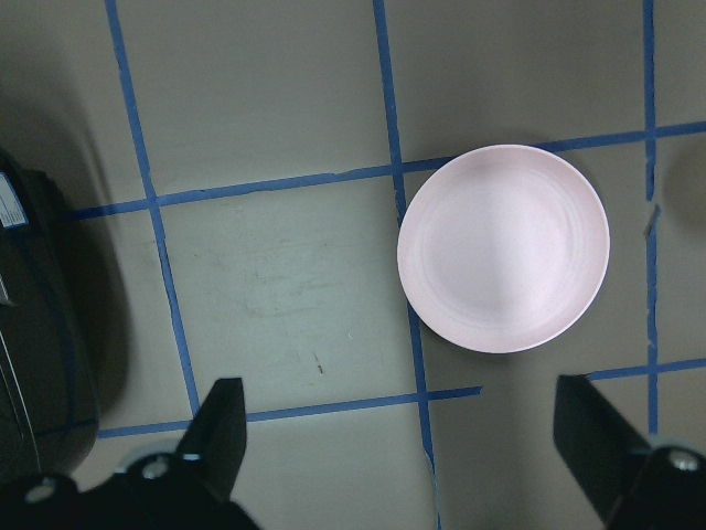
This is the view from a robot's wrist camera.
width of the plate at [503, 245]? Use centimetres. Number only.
19.7
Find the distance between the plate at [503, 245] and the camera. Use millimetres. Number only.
506
